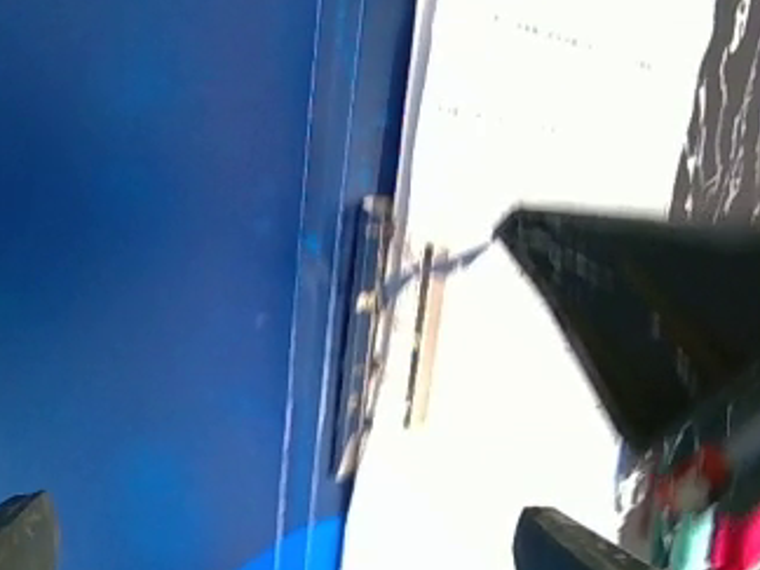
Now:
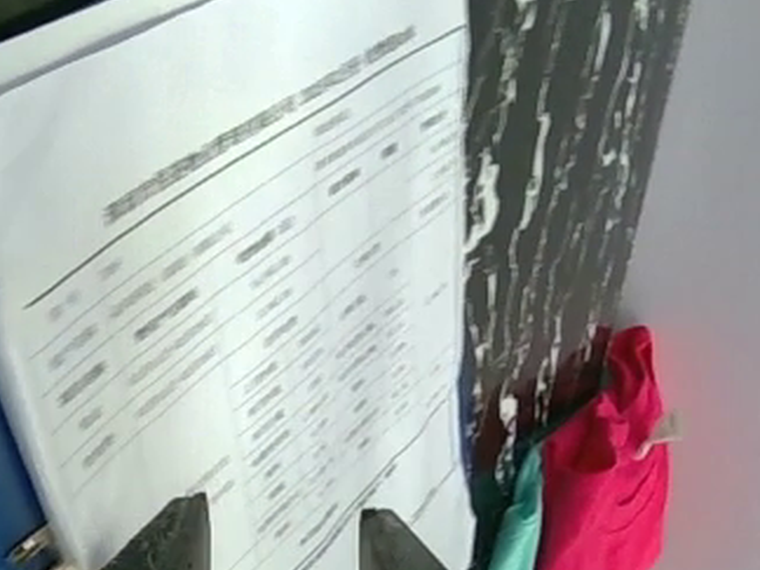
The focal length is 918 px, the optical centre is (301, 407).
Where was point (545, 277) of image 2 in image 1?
[756, 114]
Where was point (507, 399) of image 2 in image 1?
hidden
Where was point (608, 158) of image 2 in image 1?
out of view
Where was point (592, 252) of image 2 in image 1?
out of view
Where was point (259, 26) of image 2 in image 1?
out of view
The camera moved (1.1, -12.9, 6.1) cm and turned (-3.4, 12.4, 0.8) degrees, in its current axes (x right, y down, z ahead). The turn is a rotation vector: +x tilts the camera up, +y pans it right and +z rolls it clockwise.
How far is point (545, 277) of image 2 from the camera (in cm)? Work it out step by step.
In image 1: (756, 114)
Lens distortion: small
Corrected for the turn = (756, 114) rotated by (3.4, -12.4, -0.8) degrees = (532, 73)
Shift in y = 73 - 277 = -204 px
Pixels from centre = 73 - 407 = -334 px
Depth = (focal length * move down - pixels from centre * move ahead) / shift = (918 * (-12.9) - (-334) * 6.1) / (-204) = (-11842.2 - (-2037.4)) / (-204) = -9804.8 / (-204) = 48.1 cm
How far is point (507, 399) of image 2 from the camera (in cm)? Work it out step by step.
In image 1: hidden, so can't triangulate
Depth: about 48.5 cm
